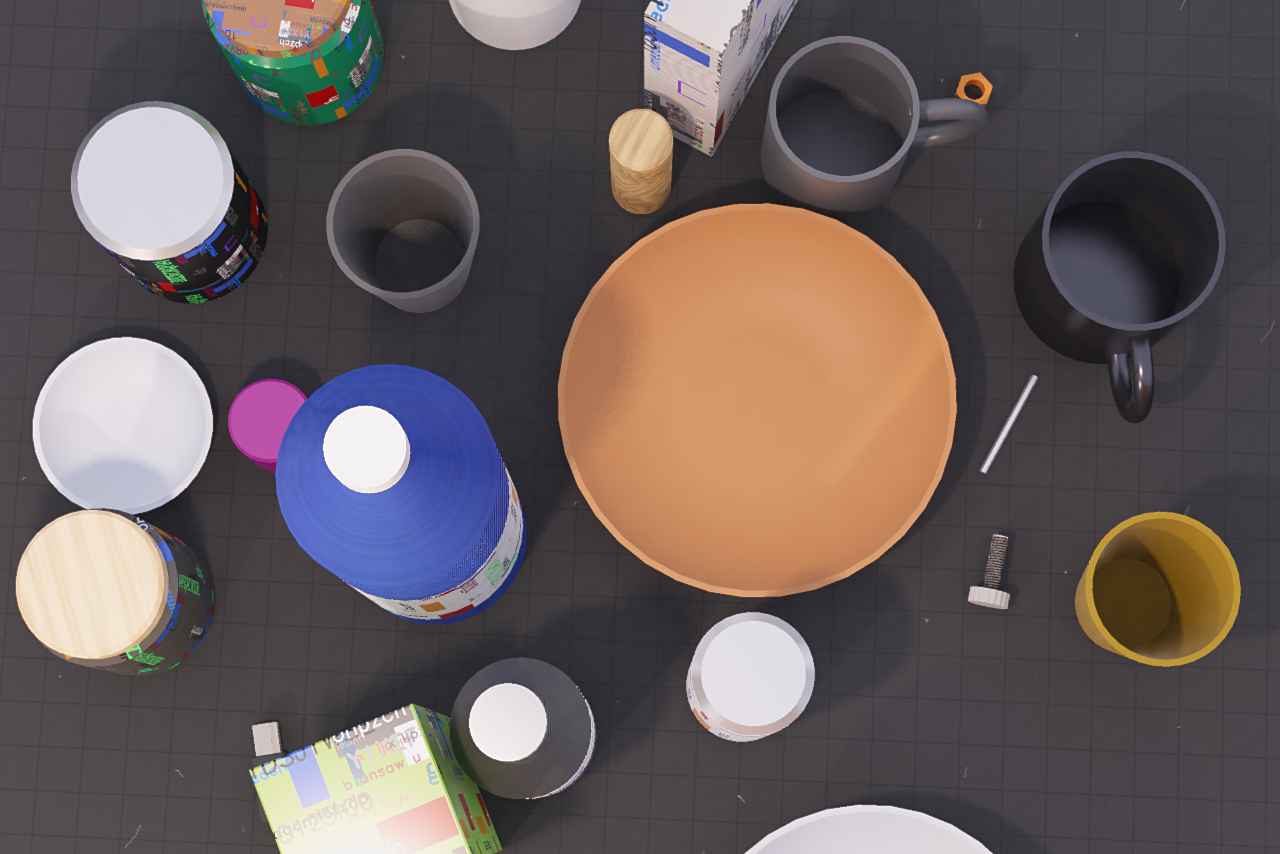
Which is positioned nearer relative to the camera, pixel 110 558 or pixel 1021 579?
pixel 110 558

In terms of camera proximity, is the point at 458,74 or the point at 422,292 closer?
the point at 422,292

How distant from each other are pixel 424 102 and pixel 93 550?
0.968 feet

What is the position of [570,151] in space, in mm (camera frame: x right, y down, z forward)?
(-35, -137, 1231)

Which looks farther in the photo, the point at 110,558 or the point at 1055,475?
the point at 1055,475

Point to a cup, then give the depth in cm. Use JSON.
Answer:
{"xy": [405, 228], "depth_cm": 122.2}

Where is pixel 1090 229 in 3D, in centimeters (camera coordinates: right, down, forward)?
(22.3, -9.8, 122.1)

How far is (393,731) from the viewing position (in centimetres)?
99.3

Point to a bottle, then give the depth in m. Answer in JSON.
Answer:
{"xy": [522, 729], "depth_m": 0.960}

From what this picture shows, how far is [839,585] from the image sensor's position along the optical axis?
47.23 inches

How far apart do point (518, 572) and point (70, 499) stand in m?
0.217

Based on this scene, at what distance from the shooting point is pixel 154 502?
118.1cm

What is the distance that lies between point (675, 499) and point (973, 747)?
18.6cm

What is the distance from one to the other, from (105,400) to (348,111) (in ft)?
0.609

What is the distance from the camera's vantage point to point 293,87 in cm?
116.1

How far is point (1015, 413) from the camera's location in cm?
120.8

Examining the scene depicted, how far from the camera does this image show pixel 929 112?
115.6cm

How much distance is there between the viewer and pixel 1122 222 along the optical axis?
1221 millimetres

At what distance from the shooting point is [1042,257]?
3.728 feet
